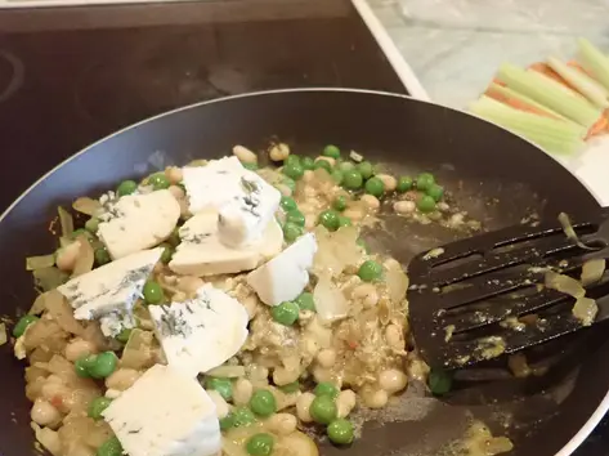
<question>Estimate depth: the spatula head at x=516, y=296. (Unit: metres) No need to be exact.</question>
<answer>about 0.49 m</answer>
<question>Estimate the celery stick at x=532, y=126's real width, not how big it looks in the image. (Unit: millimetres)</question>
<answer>about 13 mm</answer>
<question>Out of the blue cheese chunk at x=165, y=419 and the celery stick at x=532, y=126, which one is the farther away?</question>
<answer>the celery stick</answer>
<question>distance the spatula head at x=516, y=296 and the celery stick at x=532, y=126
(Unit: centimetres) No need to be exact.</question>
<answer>about 17 cm</answer>
